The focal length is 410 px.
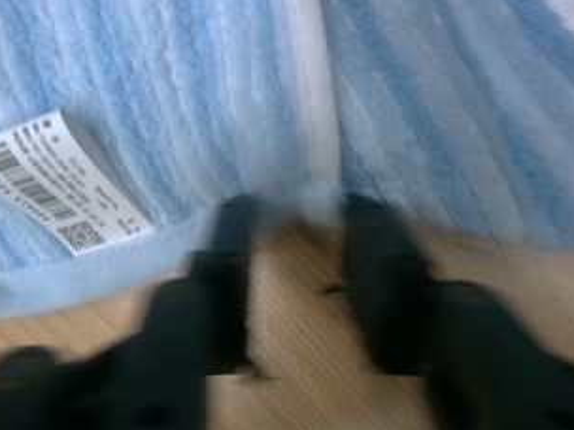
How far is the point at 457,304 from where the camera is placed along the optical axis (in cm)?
7.1

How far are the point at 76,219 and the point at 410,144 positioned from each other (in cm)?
8.7

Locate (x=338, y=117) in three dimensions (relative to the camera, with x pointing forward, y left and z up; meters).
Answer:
(0.098, -0.012, 0.023)

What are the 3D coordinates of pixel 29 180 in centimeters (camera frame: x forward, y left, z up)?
(9.8, 6.5, 0.9)

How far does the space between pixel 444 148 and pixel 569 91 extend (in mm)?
30

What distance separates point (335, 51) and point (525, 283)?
0.238 feet

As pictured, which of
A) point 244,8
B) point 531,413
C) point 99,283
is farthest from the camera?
point 99,283

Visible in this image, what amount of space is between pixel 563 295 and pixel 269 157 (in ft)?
0.291

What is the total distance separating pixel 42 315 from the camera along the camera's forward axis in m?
0.117

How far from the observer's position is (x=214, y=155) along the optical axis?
0.100 metres

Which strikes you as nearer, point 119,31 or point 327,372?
point 119,31

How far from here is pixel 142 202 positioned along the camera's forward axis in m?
0.108

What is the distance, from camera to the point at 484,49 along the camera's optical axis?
0.309 feet

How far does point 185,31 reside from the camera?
0.301 feet

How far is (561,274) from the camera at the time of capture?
10.3 centimetres

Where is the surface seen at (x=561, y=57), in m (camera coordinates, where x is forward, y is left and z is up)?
(0.095, -0.061, 0.035)

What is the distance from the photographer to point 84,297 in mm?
113

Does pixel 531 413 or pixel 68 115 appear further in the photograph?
pixel 68 115

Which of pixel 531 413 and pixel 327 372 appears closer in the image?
pixel 531 413

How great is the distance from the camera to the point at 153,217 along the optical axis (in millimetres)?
109

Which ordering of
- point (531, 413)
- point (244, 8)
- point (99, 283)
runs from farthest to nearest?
point (99, 283)
point (244, 8)
point (531, 413)

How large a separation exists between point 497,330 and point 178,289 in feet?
0.172

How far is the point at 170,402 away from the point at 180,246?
0.205 ft
